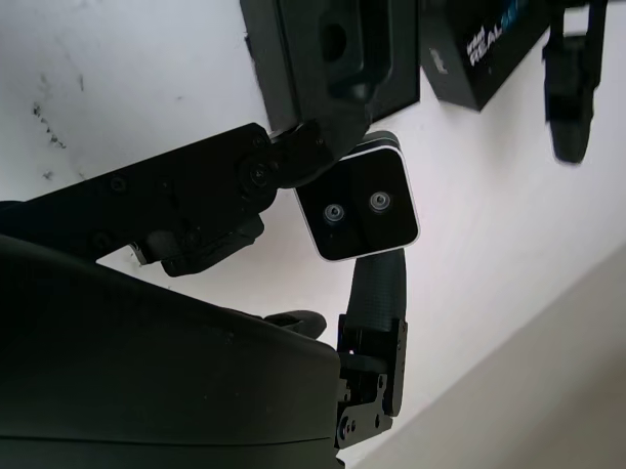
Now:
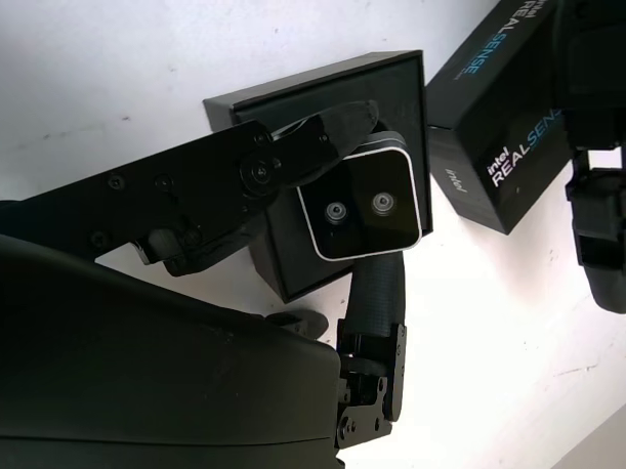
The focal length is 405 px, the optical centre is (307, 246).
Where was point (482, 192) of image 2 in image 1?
[461, 70]
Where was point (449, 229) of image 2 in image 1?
[430, 114]
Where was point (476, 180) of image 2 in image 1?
[457, 58]
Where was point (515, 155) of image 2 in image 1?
[490, 35]
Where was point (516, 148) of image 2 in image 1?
[491, 28]
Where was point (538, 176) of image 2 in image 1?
[508, 58]
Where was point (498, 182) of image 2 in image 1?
[474, 62]
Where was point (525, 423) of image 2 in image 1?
[483, 301]
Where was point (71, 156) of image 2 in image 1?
[121, 16]
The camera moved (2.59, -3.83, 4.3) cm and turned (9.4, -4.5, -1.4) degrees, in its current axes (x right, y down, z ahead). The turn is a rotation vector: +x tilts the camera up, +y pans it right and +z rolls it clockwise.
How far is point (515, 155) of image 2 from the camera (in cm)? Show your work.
Same point in image 1: (490, 35)
Lens distortion: small
Corrected for the turn = (490, 35) rotated by (-9.4, 4.5, 1.4) degrees = (520, 112)
Parallax in y = 112 - 155 = -43 px
Pixels from centre = 112 - 246 = -134 px
Depth = (focal length · move down - pixels from centre · move ahead) / parallax = (405 · (-3.83) - (-134) · 4.3) / (-43) = (-1551.15 - (-576.2)) / (-43) = -974.95 / (-43) = 22.7 cm
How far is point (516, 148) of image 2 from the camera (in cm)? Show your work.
Same point in image 1: (491, 28)
Lens distortion: small
Corrected for the turn = (491, 28) rotated by (-9.4, 4.5, 1.4) degrees = (521, 106)
Parallax in y = 106 - 148 = -42 px
Pixels from centre = 106 - 246 = -140 px
Depth = (focal length · move down - pixels from centre · move ahead) / parallax = (405 · (-3.83) - (-140) · 4.3) / (-42) = (-1551.15 - (-602)) / (-42) = -949.15 / (-42) = 22.6 cm
